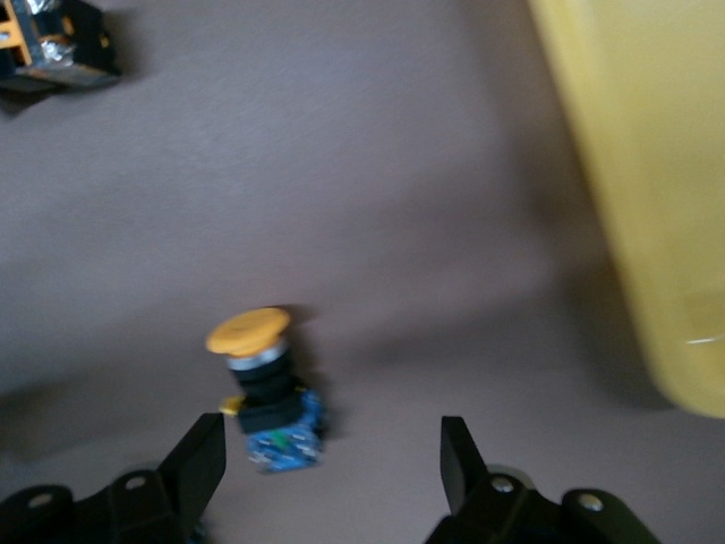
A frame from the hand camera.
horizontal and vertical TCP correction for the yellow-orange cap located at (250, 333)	0.041 meters left, 0.028 meters up.
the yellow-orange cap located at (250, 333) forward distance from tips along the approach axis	0.042 meters.
